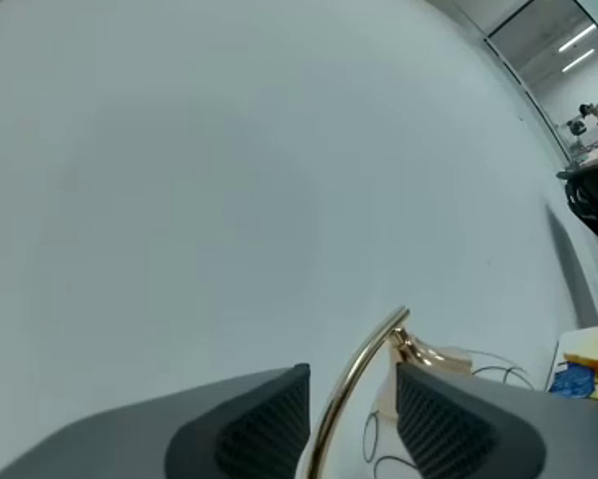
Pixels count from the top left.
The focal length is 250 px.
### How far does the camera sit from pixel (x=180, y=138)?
approximately 0.240 m

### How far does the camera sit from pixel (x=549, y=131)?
approximately 1.136 m

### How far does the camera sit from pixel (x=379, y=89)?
approximately 0.408 m

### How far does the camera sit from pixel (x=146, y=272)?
approximately 0.192 m

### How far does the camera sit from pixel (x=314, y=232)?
approximately 0.258 m

